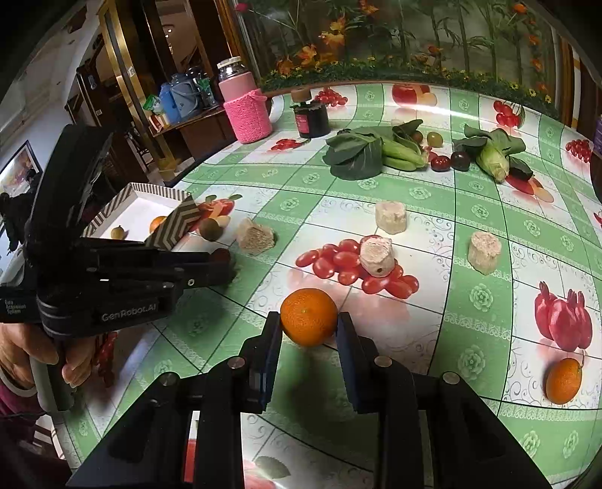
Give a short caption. Black grippers at work over a table of fruit and leafy vegetables.
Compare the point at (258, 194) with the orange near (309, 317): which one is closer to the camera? The orange near (309, 317)
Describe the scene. A table with a green and white fruit-patterned cloth holds round orange fruits, leafy green vegetables and several pale, chunky pieces. Black gripper jaws reach in from the bottom, and a hand holds another black gripper device on the left. Behind the table are bottles and a backdrop with flowers and greenery.
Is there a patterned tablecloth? Yes, the table is covered with a patterned cloth.
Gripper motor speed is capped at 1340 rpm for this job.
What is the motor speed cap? The motor speed cap is 1340 rpm.
